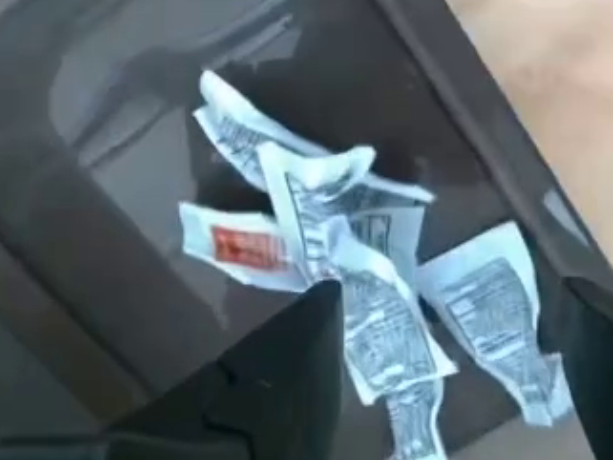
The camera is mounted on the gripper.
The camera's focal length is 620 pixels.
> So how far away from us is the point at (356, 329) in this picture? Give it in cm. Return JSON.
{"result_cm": 16.0}
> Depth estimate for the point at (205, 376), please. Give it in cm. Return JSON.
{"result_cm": 7.4}
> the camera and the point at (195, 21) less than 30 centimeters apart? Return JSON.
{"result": true}
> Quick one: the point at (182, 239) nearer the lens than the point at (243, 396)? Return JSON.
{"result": false}
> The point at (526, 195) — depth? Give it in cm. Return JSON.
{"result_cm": 16.2}
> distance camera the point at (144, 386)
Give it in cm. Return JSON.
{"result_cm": 19.2}
